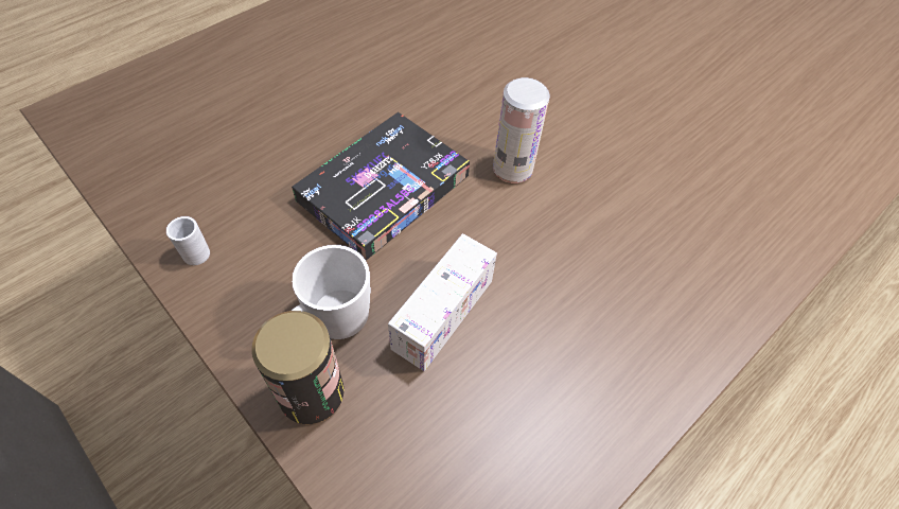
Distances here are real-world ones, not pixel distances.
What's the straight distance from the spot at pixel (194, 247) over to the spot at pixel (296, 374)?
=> about 25.7 cm
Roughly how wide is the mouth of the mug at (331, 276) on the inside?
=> about 7.0 cm
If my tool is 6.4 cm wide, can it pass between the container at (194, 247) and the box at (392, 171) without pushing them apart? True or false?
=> true
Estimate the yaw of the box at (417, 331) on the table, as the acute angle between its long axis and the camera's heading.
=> about 31 degrees
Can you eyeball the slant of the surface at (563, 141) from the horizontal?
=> about 0 degrees
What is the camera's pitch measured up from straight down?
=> about 34 degrees
